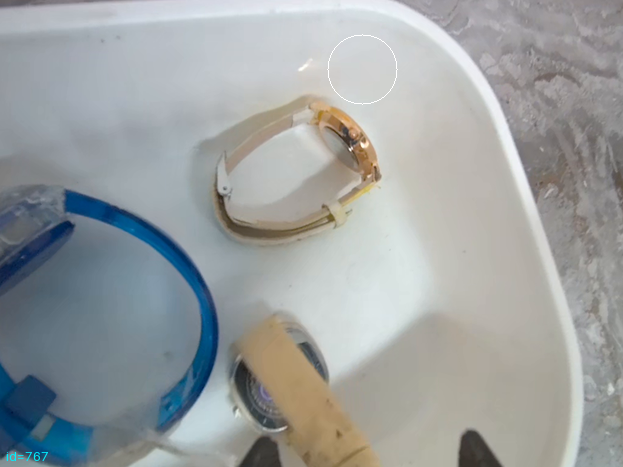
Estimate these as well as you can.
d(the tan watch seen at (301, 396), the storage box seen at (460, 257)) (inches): 3.0
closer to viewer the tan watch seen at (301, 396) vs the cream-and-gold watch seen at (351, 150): tan watch
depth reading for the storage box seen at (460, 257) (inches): 6.4
